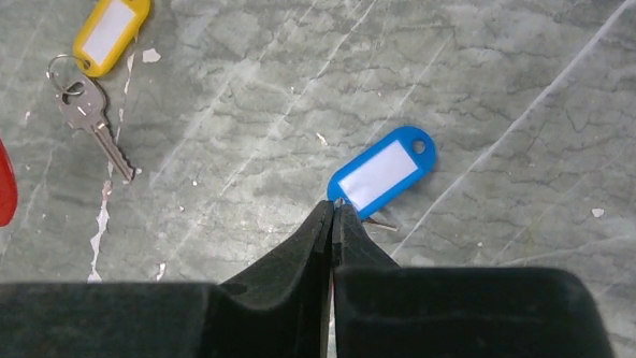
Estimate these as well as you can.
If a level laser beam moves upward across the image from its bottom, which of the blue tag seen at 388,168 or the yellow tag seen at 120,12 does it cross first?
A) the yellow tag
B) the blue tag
B
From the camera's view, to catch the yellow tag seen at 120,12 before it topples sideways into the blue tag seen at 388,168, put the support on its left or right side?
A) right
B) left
A
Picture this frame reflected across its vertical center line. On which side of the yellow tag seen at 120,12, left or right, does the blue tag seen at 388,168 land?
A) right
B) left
B
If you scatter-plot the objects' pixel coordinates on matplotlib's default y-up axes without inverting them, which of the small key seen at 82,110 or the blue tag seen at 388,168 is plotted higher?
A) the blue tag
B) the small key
A
